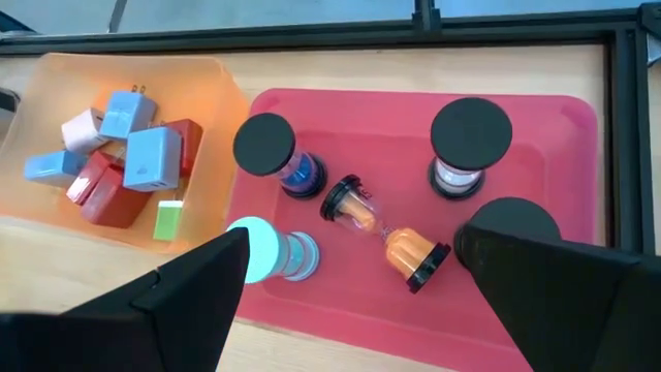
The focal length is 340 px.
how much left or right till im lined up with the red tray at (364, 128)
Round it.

1 inch right.

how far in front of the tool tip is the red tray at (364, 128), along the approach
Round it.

Approx. 9 inches.

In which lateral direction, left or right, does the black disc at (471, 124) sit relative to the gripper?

Right.

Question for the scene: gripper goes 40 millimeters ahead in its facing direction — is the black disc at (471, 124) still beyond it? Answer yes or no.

Yes.

